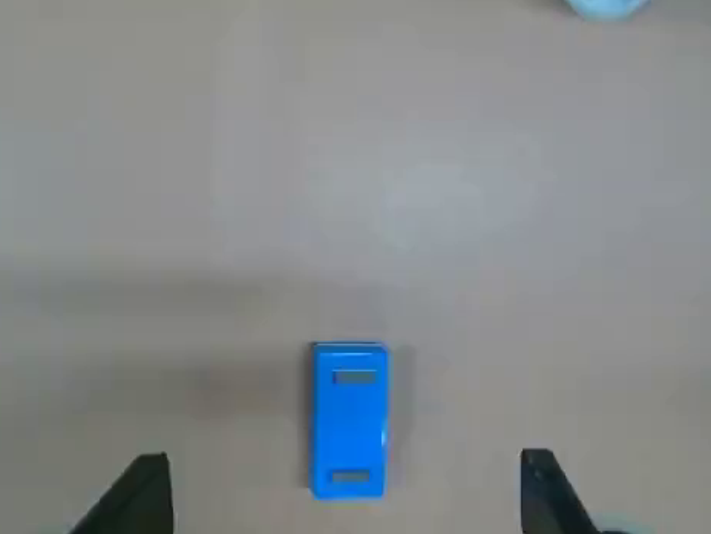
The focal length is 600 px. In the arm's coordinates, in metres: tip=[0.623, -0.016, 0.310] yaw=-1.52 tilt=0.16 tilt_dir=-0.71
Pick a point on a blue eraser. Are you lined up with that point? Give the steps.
Blue eraser: pixel (348, 427)
Spot straight below the gripper: (330, 317)
Gap right in the picture ≈ 0.011 m
Gap up in the picture ≈ -0.075 m
Picture right, in the arm's axes = (cos(yaw), sin(yaw)) = (cos(-1.52), sin(-1.52)) = (0.051, -0.999)
Picture up, in the arm's axes = (-sin(yaw), cos(yaw)) = (0.999, 0.051)
Move = gap right × picture right + gap up × picture up = 0.011 × (0.051, -0.999) + (-0.075) × (0.999, 0.051) = (-0.074, -0.015) m
Goal = tip + move = (0.623, -0.016) + (-0.074, -0.015) = (0.549, -0.031) m
Distance to move = √((-0.074)² + (-0.015)²) = 0.076 m
Lined up (within 0.02 m)? 0.076 ≥ 0.02, so no
